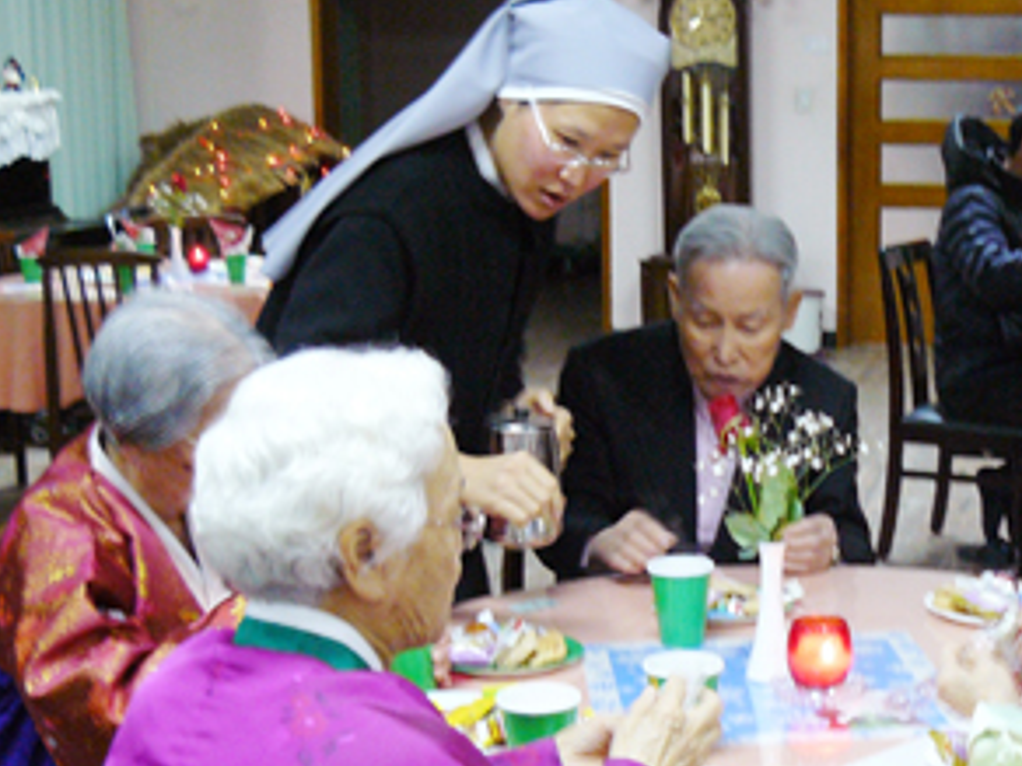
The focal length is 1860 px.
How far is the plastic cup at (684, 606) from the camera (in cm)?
225.0
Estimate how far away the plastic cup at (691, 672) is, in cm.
210.5
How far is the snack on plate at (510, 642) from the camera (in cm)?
219.3
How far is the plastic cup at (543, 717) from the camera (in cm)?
183.9
